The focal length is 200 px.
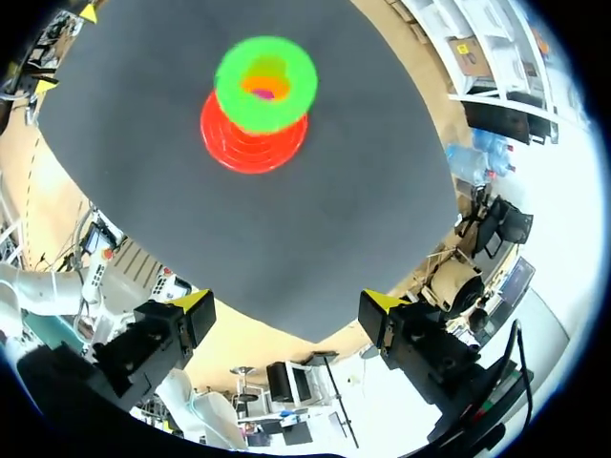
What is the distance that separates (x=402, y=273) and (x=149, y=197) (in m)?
0.687

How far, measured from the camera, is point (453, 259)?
141.0 centimetres

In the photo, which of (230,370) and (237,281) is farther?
(230,370)

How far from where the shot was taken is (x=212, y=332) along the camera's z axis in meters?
1.422

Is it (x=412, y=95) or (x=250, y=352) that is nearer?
(x=412, y=95)

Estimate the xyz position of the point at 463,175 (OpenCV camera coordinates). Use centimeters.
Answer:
(126.0, -35.3, 107.3)

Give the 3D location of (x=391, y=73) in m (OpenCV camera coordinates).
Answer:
(0.198, -0.300, 0.288)

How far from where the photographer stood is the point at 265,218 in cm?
38.0

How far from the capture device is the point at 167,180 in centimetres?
30.6

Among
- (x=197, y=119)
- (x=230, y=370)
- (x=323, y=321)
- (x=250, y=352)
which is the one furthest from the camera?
(x=230, y=370)

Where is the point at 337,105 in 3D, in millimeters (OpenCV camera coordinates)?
(77, -207, 308)

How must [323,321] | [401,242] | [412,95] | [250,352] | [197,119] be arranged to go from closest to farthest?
[197,119] → [412,95] → [401,242] → [323,321] → [250,352]

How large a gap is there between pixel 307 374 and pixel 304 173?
2386 mm

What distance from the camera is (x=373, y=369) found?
1.780 m

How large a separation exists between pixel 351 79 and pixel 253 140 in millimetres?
214

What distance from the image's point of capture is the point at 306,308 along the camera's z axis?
0.522 m

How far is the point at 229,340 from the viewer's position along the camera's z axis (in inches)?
59.09

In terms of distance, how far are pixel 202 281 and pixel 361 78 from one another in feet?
1.759

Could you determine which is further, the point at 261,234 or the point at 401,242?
the point at 401,242

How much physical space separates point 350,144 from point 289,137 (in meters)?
0.122

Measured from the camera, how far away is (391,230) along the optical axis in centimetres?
46.1

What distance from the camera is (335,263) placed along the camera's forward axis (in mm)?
468

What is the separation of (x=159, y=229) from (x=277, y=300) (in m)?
0.324
